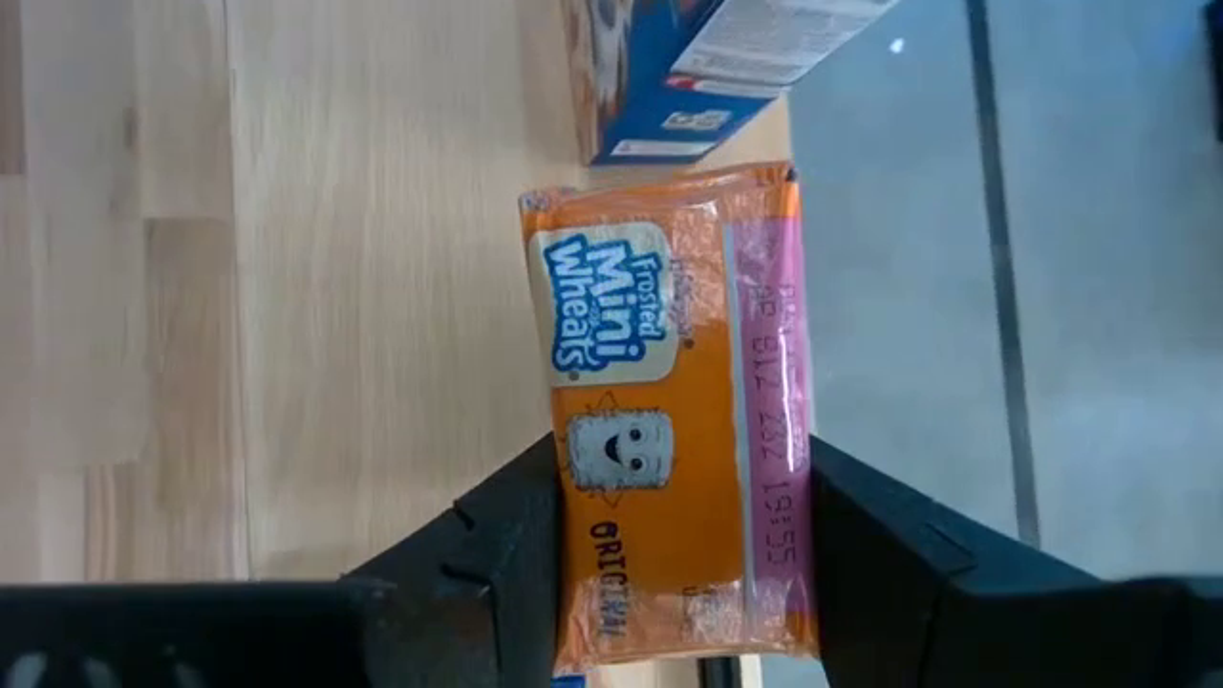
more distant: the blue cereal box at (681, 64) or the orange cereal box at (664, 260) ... The blue cereal box
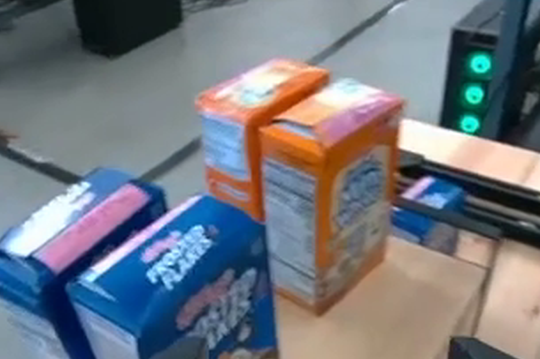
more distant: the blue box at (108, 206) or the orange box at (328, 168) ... The orange box
